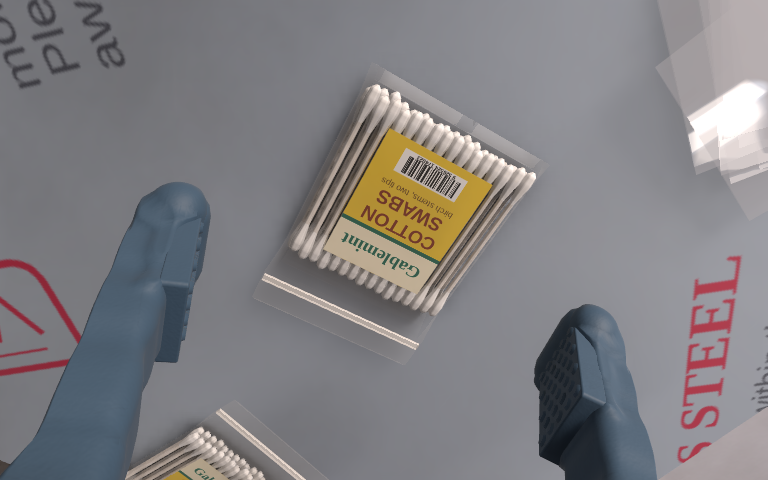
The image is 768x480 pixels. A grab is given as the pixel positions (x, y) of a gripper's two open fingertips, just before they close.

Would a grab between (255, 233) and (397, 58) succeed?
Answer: No

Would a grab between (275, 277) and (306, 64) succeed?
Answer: No

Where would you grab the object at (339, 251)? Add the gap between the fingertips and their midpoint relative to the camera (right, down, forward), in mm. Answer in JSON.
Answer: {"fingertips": [[303, 156], [497, 256]], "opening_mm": 90, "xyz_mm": [8, -13, 188]}

